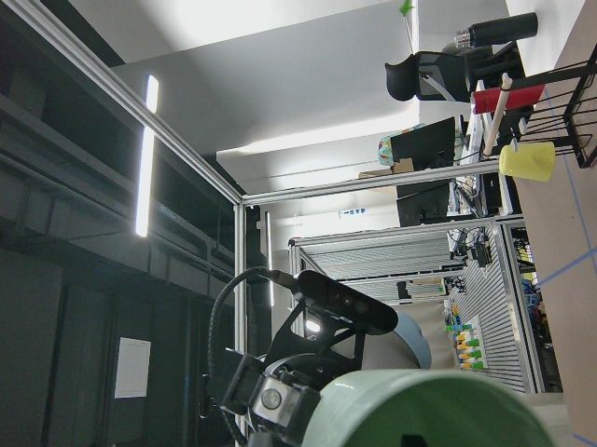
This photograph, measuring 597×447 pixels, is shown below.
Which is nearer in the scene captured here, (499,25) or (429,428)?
(429,428)

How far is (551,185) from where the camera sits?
1.05 metres

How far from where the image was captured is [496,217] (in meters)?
1.90

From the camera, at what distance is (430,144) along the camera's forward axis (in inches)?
85.08

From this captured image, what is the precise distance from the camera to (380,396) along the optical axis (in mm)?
155

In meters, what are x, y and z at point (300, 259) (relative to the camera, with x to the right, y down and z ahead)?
(0.011, 0.192, 2.198)

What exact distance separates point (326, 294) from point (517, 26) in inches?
51.52

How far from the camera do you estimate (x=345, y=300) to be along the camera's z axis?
1.142ft

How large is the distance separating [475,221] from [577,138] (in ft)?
3.65

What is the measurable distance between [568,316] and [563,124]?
0.47 metres

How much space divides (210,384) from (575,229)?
96.2 cm

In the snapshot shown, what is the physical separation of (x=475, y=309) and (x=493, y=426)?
2640 millimetres

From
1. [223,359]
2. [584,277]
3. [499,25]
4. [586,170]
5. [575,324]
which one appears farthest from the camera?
[499,25]

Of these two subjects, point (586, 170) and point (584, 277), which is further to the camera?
point (584, 277)

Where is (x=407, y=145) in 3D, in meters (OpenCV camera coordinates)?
(0.542, -0.382, 2.154)

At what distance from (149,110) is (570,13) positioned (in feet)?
3.42

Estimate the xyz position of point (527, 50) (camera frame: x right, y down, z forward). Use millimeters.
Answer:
(736, -552, 1379)

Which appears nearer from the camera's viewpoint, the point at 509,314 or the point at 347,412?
the point at 347,412

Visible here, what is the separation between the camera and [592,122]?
2.557 ft

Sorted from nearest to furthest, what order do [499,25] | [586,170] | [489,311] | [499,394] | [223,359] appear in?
[499,394] → [223,359] → [586,170] → [499,25] → [489,311]

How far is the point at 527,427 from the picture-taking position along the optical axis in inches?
7.67

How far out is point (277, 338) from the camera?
35.1cm

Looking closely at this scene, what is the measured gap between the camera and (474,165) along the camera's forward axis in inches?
53.79
